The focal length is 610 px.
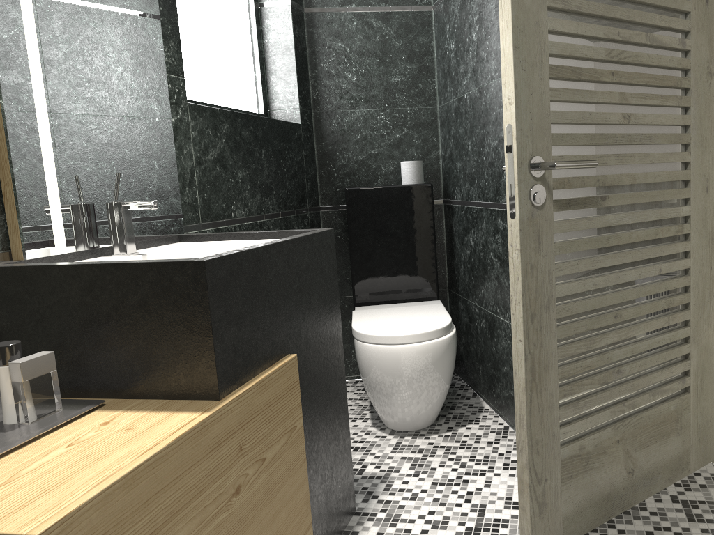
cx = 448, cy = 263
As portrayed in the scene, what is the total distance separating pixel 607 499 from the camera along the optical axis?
2.10 m

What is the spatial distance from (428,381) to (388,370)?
7.6 inches

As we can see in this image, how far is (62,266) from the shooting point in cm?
141

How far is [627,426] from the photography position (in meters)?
2.13

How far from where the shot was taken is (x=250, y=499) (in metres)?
1.46

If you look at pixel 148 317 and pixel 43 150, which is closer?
pixel 148 317

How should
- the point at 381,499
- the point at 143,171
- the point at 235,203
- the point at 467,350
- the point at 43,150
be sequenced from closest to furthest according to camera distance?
the point at 43,150 < the point at 143,171 < the point at 381,499 < the point at 235,203 < the point at 467,350

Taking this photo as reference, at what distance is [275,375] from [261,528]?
373 mm

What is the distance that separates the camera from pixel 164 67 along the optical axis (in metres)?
2.13

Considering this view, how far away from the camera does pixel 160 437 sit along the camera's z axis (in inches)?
46.9

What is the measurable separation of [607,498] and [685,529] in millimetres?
265

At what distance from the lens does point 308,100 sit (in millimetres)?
3479

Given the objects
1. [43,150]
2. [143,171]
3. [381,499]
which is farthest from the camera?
[381,499]

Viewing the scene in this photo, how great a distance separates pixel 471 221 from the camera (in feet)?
10.6

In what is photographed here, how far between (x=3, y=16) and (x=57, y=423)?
102cm

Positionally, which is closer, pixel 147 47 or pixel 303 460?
pixel 303 460

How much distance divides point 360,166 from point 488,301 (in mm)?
1180

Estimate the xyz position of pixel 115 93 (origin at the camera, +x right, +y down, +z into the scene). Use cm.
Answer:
(-103, -53, 189)

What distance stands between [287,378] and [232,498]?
14.4 inches

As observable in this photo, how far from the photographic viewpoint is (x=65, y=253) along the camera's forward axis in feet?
5.51

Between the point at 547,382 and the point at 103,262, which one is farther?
the point at 547,382

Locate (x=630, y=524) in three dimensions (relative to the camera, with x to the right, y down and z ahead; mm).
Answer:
(621, 895, 2080)

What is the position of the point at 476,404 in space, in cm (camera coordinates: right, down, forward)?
(15, 76, 325)
